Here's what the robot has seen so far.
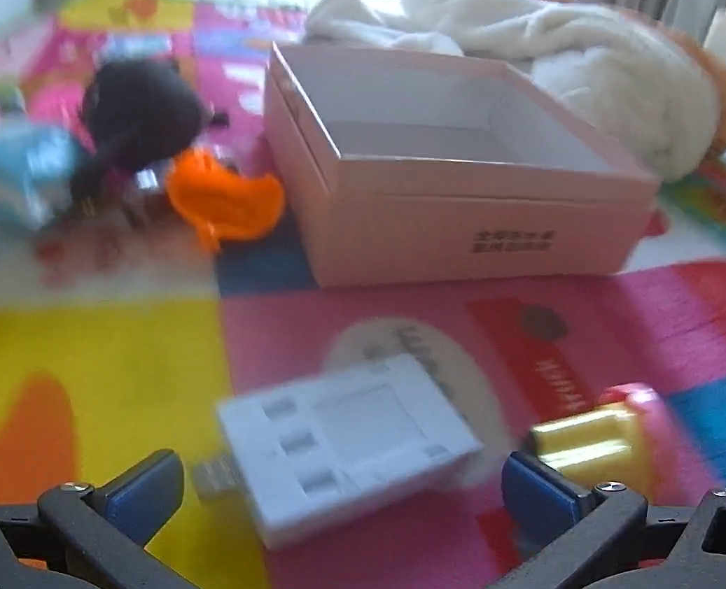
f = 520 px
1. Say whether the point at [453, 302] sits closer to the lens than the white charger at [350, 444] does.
No.
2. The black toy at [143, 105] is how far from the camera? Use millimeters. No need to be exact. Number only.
264
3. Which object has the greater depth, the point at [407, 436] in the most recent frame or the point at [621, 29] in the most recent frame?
point at [621, 29] in the most recent frame
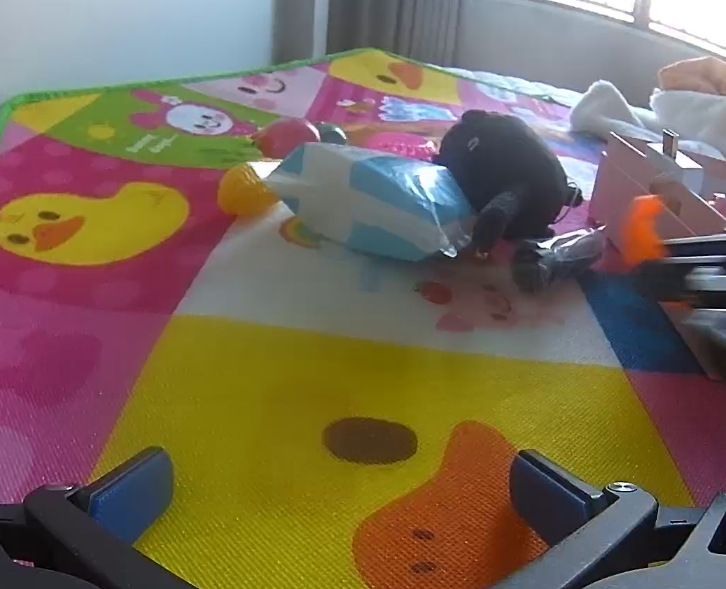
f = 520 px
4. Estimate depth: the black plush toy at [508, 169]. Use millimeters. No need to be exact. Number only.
281
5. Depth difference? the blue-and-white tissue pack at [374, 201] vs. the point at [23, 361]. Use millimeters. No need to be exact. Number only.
81
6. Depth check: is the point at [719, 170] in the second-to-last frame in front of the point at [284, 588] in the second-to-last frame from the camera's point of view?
No.
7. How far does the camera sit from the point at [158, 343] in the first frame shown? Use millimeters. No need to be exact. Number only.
200
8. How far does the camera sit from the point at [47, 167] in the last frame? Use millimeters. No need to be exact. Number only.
321
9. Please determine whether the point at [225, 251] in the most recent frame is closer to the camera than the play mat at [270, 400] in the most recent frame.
No.
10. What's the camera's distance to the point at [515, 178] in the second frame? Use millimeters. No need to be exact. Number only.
278
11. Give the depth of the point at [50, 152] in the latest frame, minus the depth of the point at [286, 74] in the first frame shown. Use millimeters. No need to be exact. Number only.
52
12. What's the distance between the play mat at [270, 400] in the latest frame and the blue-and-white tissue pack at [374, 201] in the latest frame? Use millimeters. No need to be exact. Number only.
115
